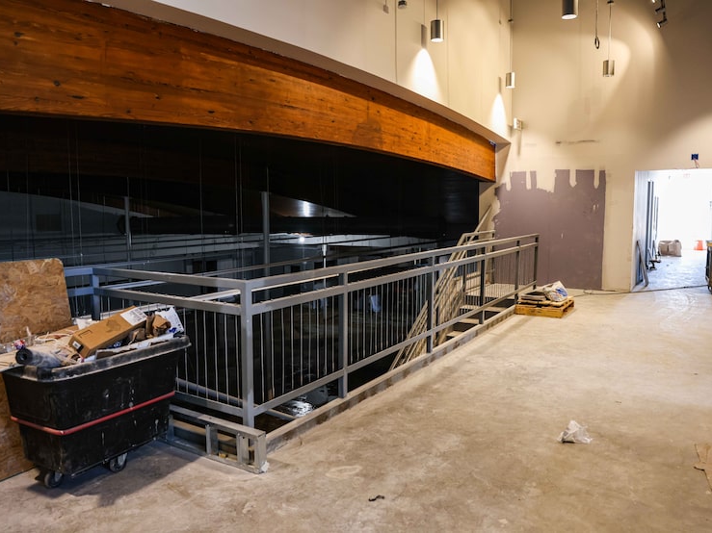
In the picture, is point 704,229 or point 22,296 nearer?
point 22,296

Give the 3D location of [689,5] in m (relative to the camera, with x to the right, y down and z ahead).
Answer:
(5.82, -4.56, 9.08)

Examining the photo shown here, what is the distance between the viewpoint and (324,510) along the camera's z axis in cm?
262

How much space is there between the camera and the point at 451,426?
369 cm

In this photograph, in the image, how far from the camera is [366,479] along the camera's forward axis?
2.93 metres

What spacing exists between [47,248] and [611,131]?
956cm

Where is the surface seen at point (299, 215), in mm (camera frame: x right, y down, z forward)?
(-1512, -1348, 13921)

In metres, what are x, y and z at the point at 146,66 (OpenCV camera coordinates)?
(-1.56, -1.50, 3.92)

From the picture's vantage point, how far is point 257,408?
3.17 m

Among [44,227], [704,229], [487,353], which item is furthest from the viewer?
[704,229]

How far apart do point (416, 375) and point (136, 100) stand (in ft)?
10.8

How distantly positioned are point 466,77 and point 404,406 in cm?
584

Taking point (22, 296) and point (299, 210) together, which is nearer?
point (22, 296)

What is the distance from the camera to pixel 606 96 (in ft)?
32.0

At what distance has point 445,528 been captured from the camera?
2.48 m

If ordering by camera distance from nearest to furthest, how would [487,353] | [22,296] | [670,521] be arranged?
[670,521] → [22,296] → [487,353]

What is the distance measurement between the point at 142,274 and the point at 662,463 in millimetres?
3478

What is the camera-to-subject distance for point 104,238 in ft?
26.8

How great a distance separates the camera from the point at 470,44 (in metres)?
8.19

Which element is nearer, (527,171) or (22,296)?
(22,296)

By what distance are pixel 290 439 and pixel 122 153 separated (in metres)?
5.16

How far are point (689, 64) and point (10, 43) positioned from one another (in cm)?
1018

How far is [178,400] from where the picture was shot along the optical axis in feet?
11.6
